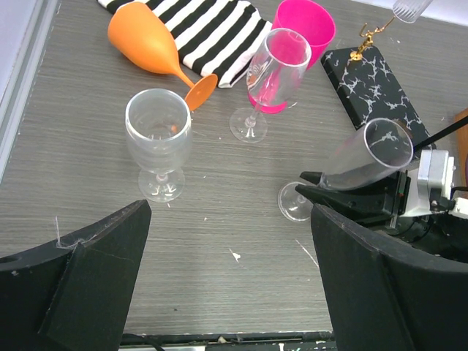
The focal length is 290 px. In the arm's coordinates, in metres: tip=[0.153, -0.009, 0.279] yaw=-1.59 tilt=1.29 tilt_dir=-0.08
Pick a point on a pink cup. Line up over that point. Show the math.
Pink cup: at (303, 16)
Spot straight below the gripper: (190, 264)
Error right in the picture: about 0.125 m
Error up in the picture: about 0.322 m
Picture right, in the arm's axes = (cos(yaw), sin(yaw)) = (cos(-1.59), sin(-1.59)) = (-0.019, -1.000)
Picture up, in the arm's axes = (-sin(yaw), cos(yaw)) = (1.000, -0.019)
Move = error right * picture right + error up * picture up = 0.125 * (-0.019, -1.000) + 0.322 * (1.000, -0.019) = (0.320, -0.131) m
Target = tip + move = (0.153, -0.009) + (0.320, -0.131) = (0.473, -0.140) m
Length of the move = sqrt(0.320^2 + (-0.131)^2) = 0.346 m
Already lined up (within 0.02 m)? 0.346 >= 0.02, so no
